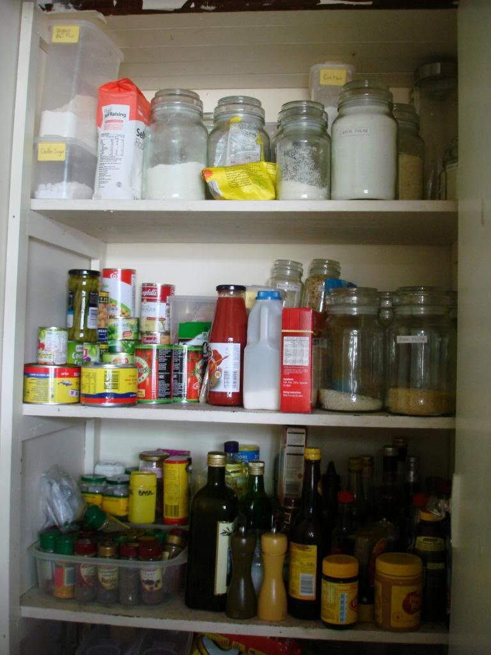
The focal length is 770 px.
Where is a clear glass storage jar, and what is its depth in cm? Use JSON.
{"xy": [420, 353], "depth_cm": 147.3}
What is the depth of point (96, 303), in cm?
159.0
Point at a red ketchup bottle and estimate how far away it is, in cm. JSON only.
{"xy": [227, 346], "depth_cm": 150.0}
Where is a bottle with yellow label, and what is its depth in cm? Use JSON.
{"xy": [307, 545], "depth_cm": 144.1}
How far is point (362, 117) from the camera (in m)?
1.45
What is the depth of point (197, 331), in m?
1.61
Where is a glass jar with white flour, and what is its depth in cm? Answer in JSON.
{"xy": [364, 144], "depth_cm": 143.8}
